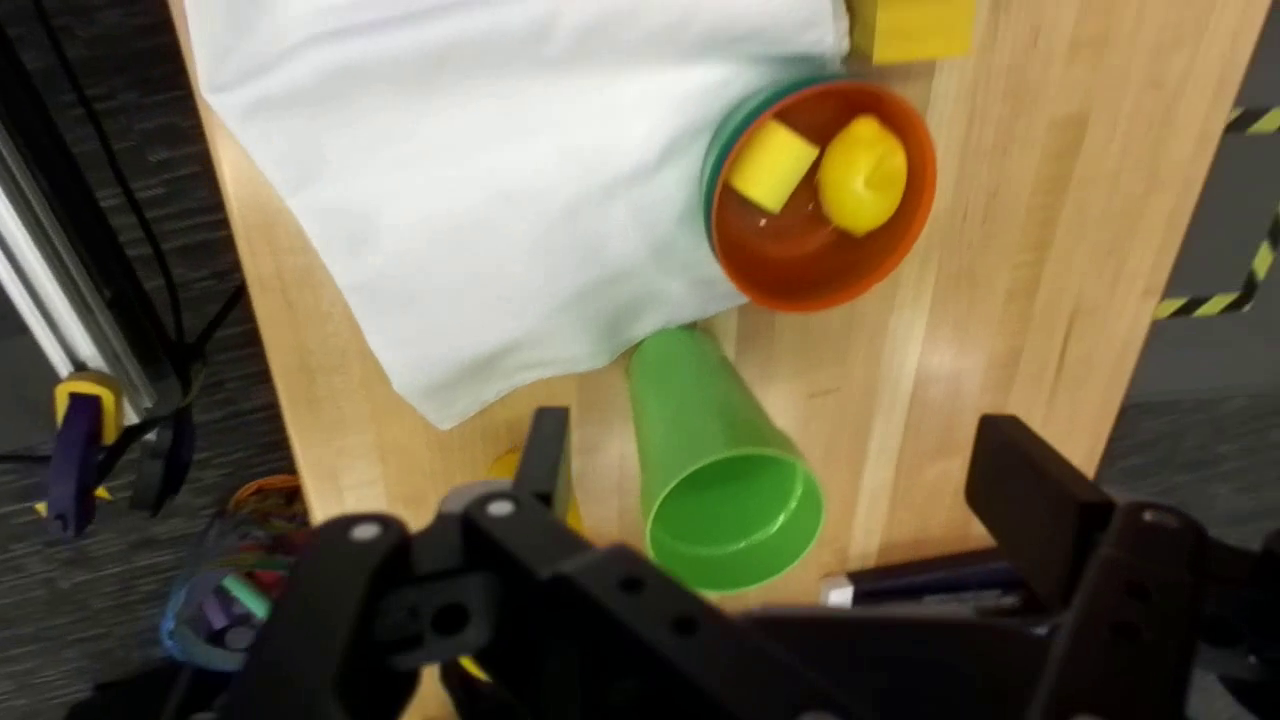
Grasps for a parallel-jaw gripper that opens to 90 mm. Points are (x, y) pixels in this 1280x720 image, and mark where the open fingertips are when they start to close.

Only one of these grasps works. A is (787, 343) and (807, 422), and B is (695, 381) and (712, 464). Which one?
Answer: B

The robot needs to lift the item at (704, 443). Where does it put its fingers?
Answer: [[625, 490], [782, 406]]

